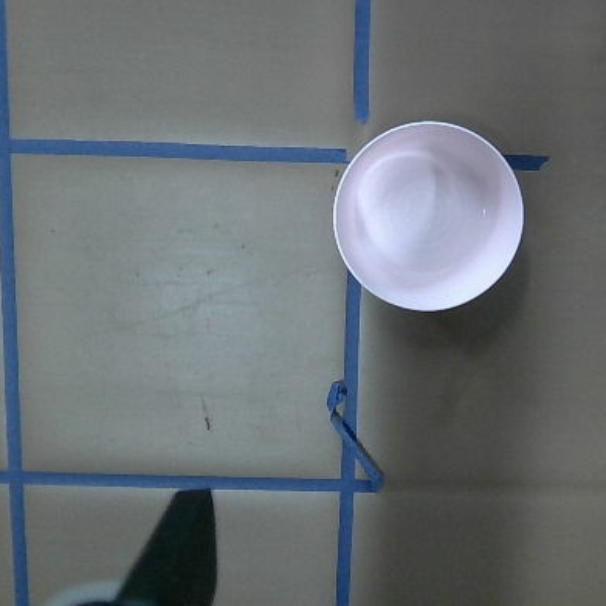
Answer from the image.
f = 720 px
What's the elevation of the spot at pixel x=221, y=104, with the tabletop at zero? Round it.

0 in

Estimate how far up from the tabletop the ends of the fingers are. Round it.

13 in

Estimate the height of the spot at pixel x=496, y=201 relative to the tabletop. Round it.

1 in

